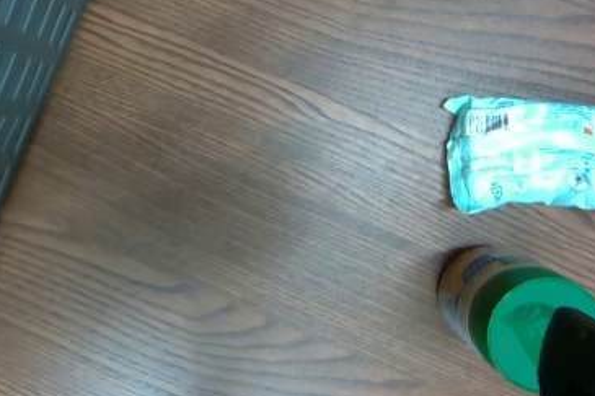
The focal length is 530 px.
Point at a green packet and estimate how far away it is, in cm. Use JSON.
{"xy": [537, 152], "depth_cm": 33.8}
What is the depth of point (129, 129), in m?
0.39
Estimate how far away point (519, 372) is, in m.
0.29
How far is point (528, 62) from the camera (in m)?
0.36
